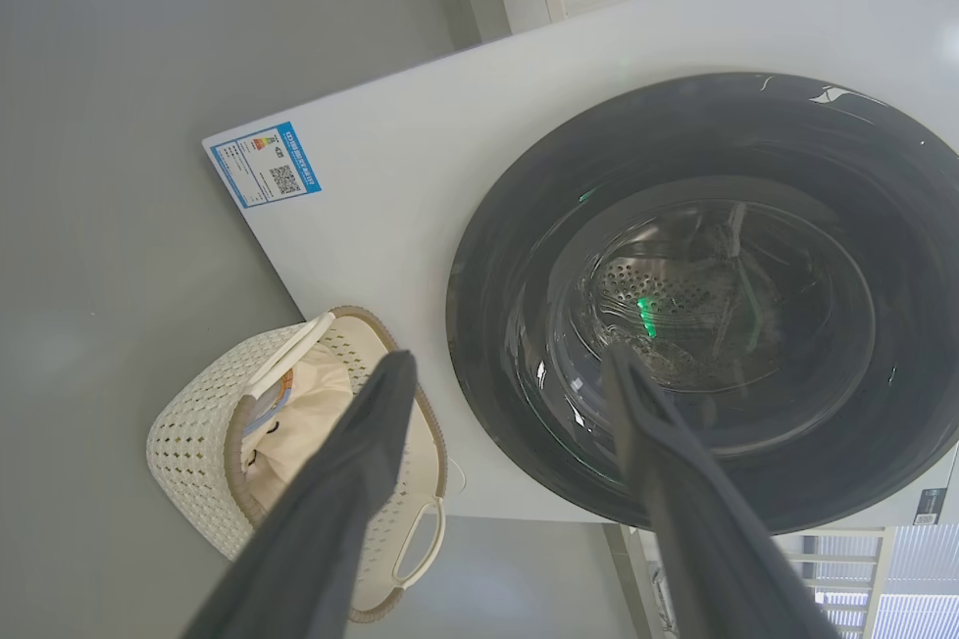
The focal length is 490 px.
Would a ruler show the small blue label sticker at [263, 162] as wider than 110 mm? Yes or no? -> No.
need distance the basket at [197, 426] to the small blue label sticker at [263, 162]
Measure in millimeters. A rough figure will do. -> 234
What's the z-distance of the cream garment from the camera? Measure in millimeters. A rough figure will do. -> 426
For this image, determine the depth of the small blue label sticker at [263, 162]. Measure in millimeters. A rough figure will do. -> 445
